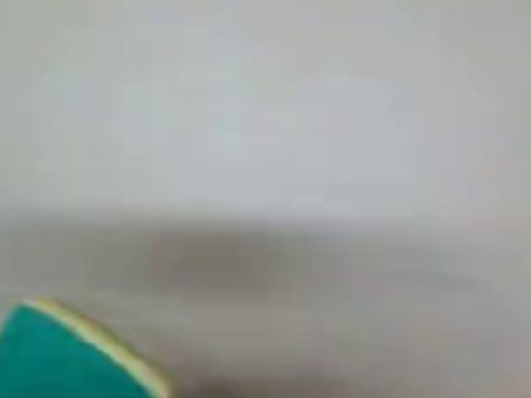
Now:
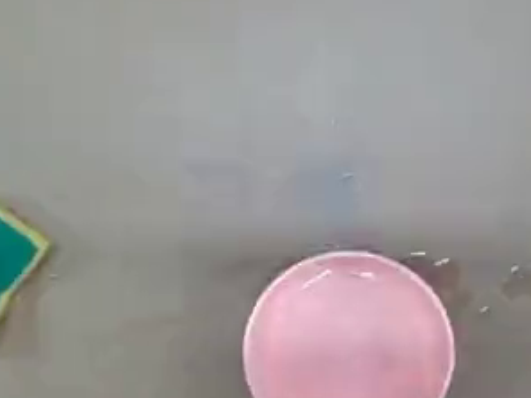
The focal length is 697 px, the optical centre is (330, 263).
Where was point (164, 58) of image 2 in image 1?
[390, 109]
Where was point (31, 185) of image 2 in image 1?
[151, 293]
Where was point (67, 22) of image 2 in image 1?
[241, 36]
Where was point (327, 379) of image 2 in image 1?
out of view
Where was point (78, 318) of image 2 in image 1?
out of view
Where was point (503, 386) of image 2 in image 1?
out of view
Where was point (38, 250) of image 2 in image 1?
out of view
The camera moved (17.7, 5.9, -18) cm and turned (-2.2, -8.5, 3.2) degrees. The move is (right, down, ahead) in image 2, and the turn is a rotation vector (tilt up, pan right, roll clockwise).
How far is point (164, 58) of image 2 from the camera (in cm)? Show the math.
Match in image 1: (390, 109)
Lens distortion: small
Without the rotation = (390, 109) rotated by (2.2, 8.5, -3.2) degrees = (487, 70)
Disparity in x = 487 - 164 = 323 px
Pixels from centre = 487 - 330 = 157 px
Depth = (focal length * move right - pixels from centre * move ahead) / disparity = (697 * 17.7 - 157 * (-18)) / 323 = (12336.9 - (-2826)) / 323 = 15162.9 / 323 = 46.9 cm
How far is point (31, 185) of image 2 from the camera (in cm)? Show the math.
Match in image 1: (151, 293)
Lens distortion: small
Without the rotation = (151, 293) rotated by (2.2, 8.5, -3.2) degrees = (259, 273)
Disparity in x = 259 - 31 = 228 px
Pixels from centre = 259 - 330 = -71 px
Depth = (focal length * move right - pixels from centre * move ahead) / disparity = (697 * 17.7 - (-71) * (-18)) / 228 = (12336.9 - 1278) / 228 = 11058.9 / 228 = 48.5 cm
